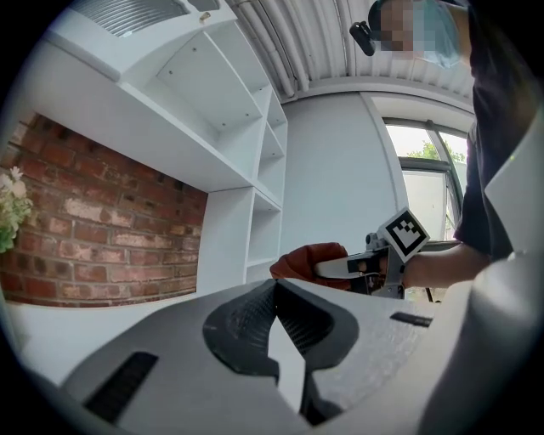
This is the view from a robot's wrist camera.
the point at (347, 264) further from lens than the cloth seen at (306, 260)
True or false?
false
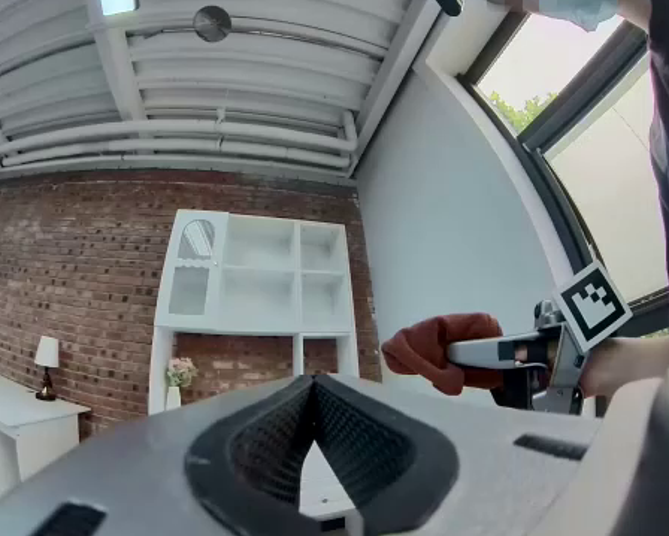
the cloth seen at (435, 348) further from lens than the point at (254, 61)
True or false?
false
